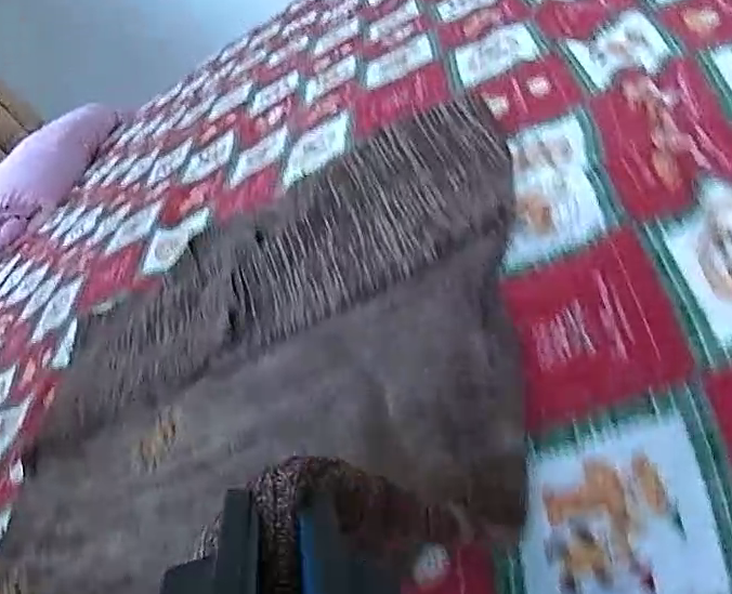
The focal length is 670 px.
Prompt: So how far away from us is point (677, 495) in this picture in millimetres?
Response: 205

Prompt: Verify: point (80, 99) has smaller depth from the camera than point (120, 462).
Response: No.

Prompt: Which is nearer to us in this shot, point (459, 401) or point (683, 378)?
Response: point (683, 378)

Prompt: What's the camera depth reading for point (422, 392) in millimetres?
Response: 297

